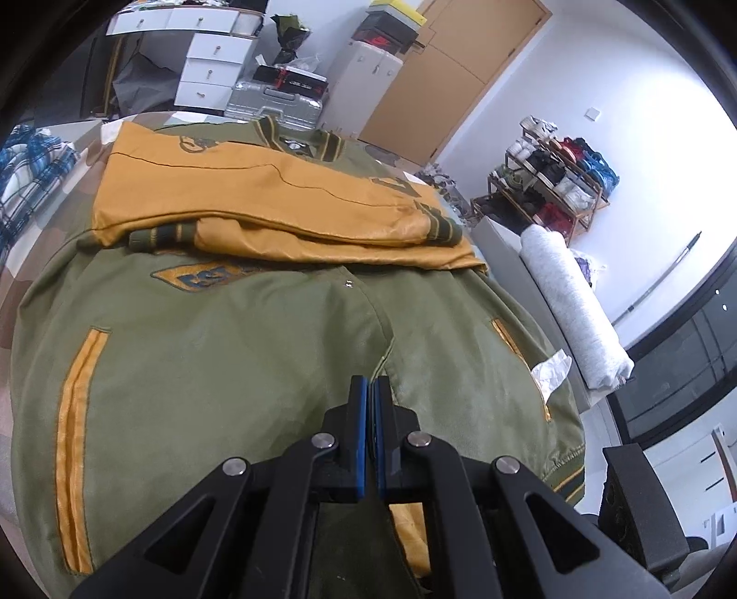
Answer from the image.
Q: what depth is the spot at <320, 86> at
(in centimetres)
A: 101.9 centimetres from the camera.
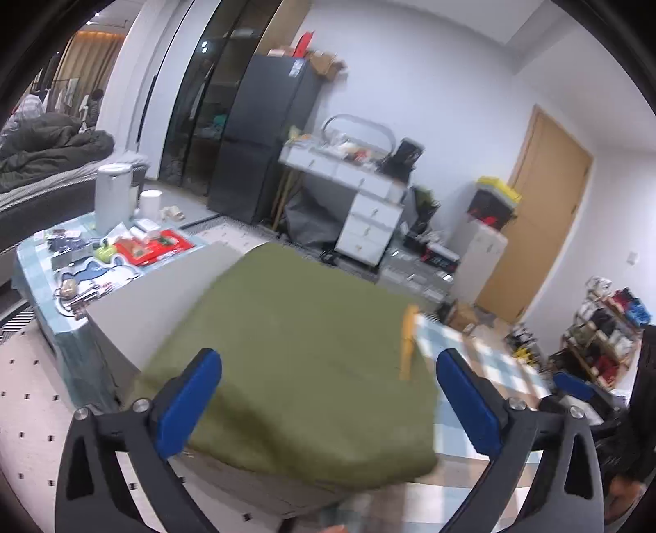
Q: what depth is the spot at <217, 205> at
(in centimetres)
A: 177.1 centimetres from the camera.
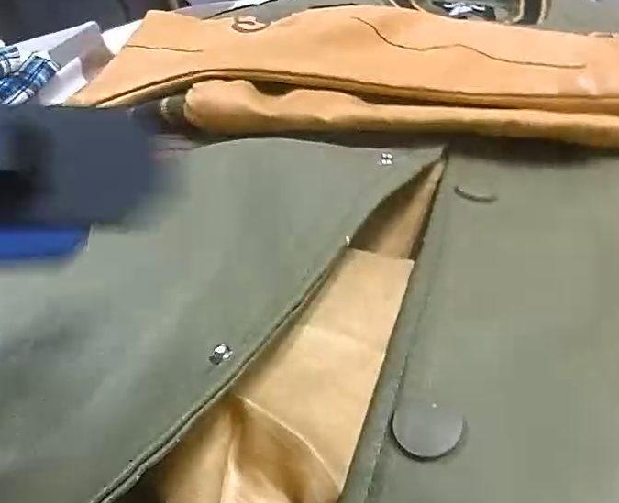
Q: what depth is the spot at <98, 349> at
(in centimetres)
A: 14.5 centimetres from the camera.
